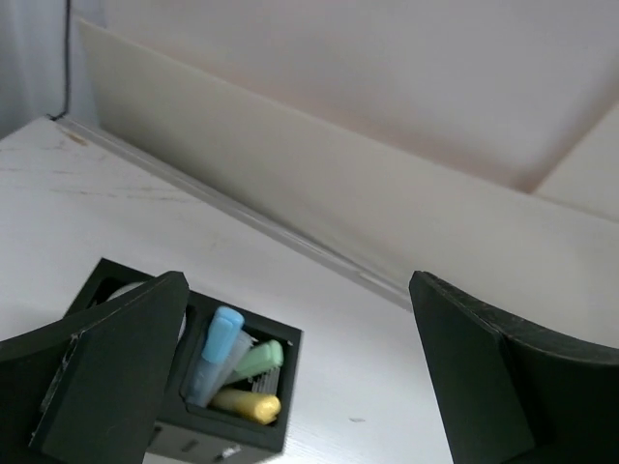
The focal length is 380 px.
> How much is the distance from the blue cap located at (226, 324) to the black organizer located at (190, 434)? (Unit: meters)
0.084m.
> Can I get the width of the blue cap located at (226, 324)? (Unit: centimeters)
2.3cm.
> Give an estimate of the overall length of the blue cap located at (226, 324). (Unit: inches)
1.9in.
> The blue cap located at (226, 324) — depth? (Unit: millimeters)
310mm.
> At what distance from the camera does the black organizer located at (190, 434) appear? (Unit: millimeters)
279mm.
